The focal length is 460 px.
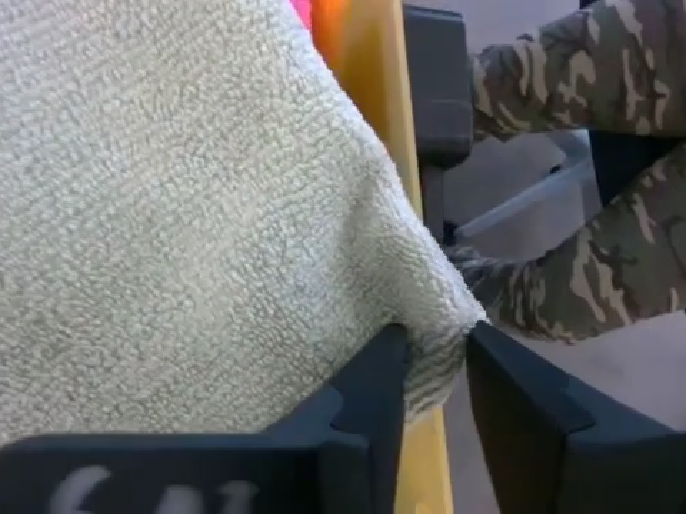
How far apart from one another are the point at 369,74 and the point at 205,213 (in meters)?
0.062

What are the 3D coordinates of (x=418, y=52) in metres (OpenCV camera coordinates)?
(0.022, -0.060, 0.134)

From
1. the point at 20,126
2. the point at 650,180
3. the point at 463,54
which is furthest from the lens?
the point at 650,180

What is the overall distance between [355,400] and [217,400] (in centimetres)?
5.8

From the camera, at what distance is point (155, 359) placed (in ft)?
0.364

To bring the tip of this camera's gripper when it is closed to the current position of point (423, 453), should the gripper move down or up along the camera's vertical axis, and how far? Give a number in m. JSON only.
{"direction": "down", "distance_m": 0.032}

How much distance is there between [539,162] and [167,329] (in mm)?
1087

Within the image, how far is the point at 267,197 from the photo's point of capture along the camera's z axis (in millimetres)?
113

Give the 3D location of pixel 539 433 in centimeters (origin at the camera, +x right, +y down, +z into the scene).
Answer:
(2.7, 2.4, 6.1)

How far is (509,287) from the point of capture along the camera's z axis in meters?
0.594

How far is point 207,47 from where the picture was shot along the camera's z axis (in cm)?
11.1

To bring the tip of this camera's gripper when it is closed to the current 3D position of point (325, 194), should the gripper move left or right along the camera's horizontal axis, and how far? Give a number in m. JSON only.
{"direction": "left", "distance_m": 0.025}

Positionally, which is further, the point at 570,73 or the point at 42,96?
the point at 570,73

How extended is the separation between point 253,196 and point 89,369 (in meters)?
0.054

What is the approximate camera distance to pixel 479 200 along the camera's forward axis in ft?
3.348

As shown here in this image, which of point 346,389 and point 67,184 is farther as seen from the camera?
point 67,184

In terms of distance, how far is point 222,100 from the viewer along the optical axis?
11.2 cm

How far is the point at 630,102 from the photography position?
478mm

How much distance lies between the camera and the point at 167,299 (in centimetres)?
11.1

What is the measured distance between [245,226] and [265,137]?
0.022 meters

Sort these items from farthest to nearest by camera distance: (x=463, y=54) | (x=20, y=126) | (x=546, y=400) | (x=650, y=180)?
(x=650, y=180) → (x=463, y=54) → (x=20, y=126) → (x=546, y=400)

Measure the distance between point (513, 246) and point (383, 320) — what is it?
986 millimetres

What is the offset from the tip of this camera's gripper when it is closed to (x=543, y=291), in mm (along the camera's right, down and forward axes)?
(223, 23, 433)

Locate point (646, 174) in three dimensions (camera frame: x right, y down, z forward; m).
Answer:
(0.350, -0.095, 0.498)

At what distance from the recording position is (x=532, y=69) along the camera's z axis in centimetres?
51.8

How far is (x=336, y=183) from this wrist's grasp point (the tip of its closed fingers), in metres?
0.044

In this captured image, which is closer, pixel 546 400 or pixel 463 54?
pixel 546 400
